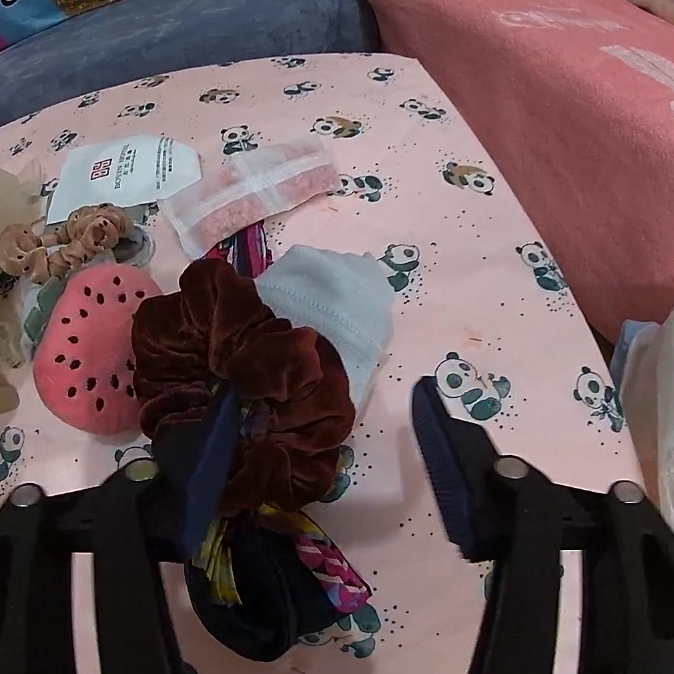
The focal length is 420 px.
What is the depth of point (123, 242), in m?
0.204
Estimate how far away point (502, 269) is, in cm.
21.0
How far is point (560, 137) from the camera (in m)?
0.352
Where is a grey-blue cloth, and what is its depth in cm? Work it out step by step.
Position in the image: (339, 300)
Opposite edges: (293, 245), (384, 351)
Size in the image = √((384 - 293)² + (351 - 245)²) = 140 px
Real size ≈ 5.2 cm
Depth = focal length · real size / size in the image = 420 · 5.2 / 140 = 15.6 cm
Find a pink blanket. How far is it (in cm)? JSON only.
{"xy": [625, 106], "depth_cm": 27.3}
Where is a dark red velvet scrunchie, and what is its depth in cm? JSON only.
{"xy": [245, 367], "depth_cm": 11.6}
